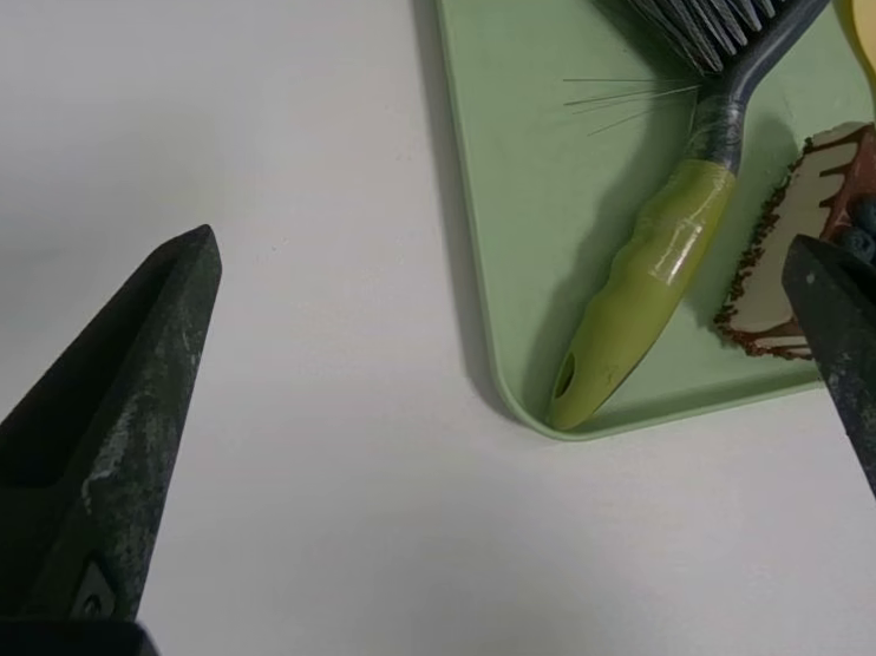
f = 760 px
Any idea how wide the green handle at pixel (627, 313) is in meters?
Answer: Approx. 0.027 metres.
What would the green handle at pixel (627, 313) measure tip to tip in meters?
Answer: Approx. 0.116 metres.
